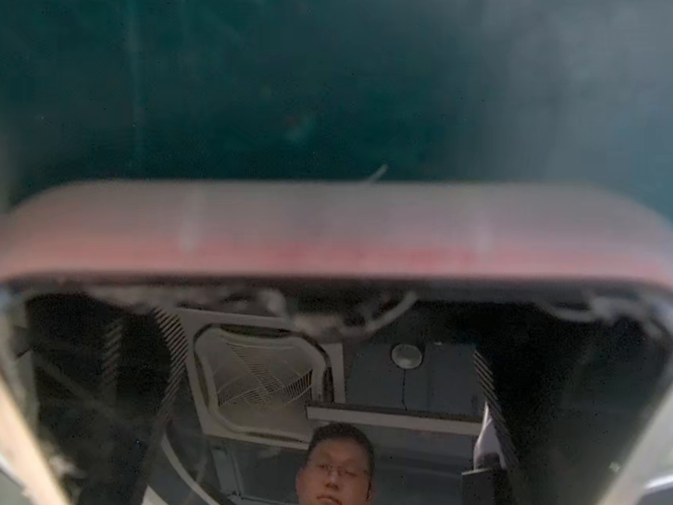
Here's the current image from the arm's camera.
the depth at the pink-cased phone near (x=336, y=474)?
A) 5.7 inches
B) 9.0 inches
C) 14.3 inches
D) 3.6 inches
D
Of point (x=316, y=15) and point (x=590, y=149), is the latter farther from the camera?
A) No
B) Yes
B
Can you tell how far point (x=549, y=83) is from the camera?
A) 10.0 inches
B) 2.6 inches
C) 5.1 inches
B
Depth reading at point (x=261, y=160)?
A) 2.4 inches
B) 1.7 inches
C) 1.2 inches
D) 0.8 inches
A
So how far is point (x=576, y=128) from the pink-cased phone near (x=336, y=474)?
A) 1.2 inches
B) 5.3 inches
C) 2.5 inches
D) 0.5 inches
C
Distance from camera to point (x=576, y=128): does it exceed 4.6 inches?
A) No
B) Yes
A
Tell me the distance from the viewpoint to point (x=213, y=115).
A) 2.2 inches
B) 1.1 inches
A
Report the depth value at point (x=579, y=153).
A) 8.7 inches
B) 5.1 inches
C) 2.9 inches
C
